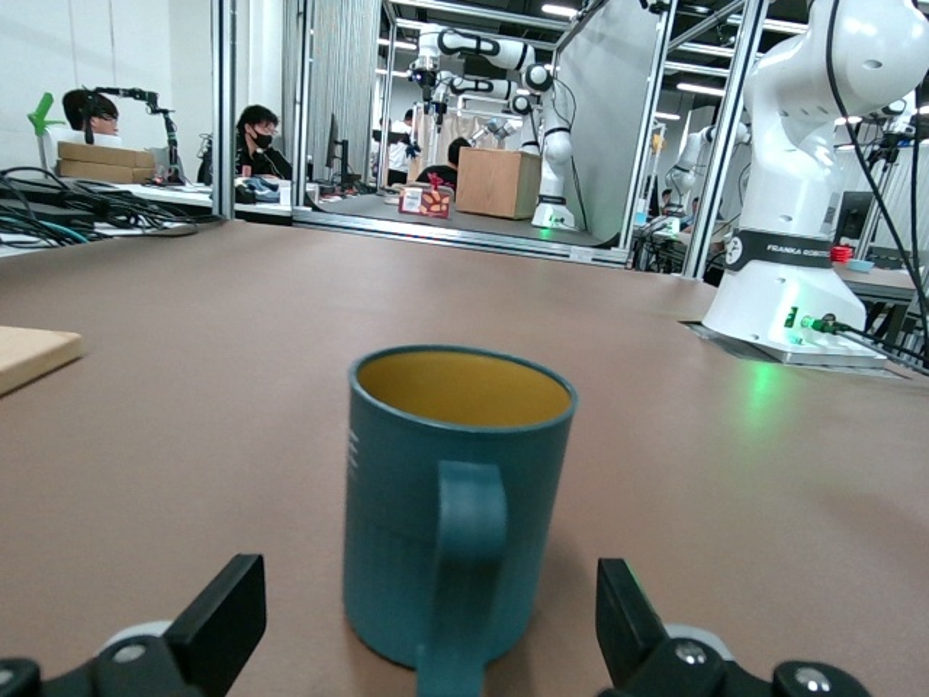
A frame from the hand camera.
**TCP to the cup at 459,427, side/vertical/depth components? A rough figure will do.**
8 millimeters right, 41 millimeters up, 2 millimeters forward.

